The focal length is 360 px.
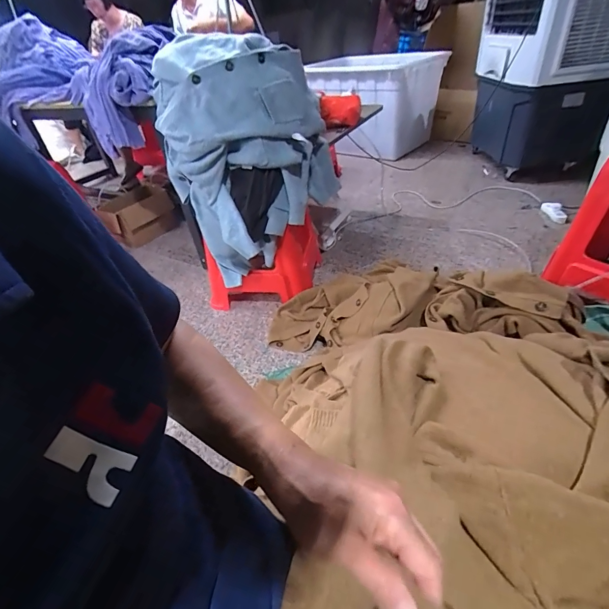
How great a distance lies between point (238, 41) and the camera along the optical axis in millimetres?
939

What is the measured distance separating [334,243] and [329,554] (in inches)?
58.90

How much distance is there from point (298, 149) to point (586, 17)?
122.6cm

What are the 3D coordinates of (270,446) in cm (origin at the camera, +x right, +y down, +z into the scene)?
(-2.7, 11.1, 27.8)

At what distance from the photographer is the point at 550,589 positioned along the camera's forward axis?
335mm

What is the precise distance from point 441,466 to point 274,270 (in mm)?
929

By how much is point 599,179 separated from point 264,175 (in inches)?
35.27

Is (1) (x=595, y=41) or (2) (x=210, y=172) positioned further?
(1) (x=595, y=41)

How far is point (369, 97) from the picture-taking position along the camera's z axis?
207.3cm

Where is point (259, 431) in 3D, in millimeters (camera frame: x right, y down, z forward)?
(-37, 103, 291)

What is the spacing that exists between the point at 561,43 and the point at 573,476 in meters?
1.79

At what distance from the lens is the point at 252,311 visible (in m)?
1.36

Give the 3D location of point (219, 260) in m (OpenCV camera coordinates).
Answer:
(-0.296, -0.154, 1.241)

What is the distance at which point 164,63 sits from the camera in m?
0.97

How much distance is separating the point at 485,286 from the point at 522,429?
557mm

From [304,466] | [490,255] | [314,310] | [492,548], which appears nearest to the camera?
[304,466]

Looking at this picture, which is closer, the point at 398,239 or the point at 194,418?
the point at 194,418

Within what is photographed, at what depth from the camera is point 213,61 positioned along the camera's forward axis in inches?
36.96

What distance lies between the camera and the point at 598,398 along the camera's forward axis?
17.46 inches

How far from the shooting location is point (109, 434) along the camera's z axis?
17.6 centimetres

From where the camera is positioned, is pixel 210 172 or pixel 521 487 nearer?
pixel 521 487

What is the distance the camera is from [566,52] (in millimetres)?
1402

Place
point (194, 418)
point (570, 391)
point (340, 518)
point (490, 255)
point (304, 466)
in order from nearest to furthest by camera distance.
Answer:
1. point (340, 518)
2. point (304, 466)
3. point (194, 418)
4. point (570, 391)
5. point (490, 255)
